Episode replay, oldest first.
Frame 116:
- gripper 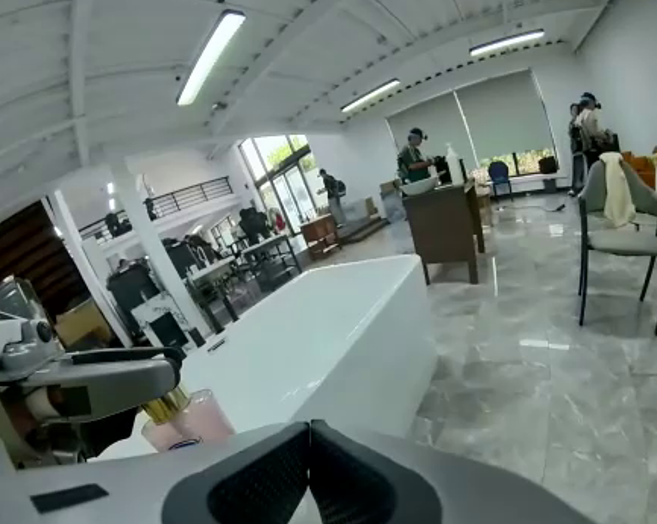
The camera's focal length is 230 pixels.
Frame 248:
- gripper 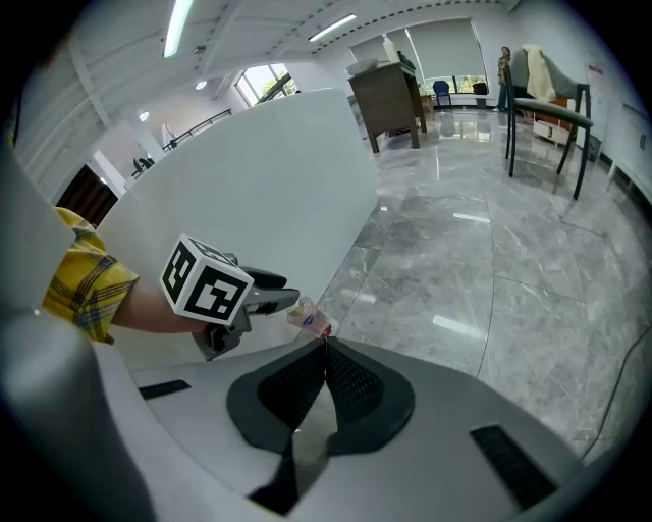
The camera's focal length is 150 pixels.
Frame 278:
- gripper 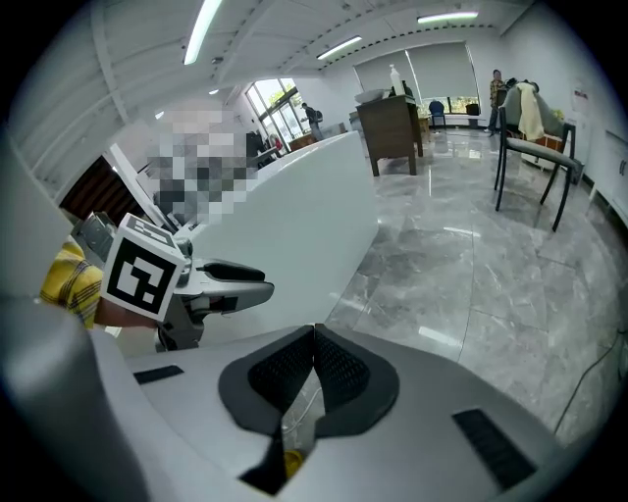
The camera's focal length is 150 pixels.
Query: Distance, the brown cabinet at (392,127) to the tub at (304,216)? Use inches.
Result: 53.3 in
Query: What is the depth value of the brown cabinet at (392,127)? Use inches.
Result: 38.9 in
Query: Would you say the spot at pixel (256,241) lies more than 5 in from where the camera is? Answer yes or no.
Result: yes
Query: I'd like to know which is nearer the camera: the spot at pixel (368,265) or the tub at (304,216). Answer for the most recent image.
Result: the tub at (304,216)
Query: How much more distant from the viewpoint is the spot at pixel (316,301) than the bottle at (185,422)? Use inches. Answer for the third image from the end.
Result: 47.6 in
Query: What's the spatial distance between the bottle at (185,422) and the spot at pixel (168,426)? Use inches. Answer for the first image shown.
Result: 0.5 in
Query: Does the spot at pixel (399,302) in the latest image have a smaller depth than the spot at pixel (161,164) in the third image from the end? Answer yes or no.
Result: yes
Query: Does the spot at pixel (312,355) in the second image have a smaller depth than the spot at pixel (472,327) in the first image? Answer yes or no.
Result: yes
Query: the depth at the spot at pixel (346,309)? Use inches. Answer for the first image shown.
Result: 47.2 in
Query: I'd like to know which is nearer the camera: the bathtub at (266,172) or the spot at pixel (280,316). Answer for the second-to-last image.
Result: the bathtub at (266,172)
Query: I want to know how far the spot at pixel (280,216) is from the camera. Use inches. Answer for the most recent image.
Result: 13.6 in
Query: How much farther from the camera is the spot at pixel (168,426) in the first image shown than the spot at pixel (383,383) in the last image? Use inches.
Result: 2.3 in
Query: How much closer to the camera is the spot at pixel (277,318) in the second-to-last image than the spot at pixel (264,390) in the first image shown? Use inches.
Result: 18.8 in
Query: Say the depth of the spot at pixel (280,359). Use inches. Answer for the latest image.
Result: 2.9 in
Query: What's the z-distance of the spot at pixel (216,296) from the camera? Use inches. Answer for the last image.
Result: 5.4 in
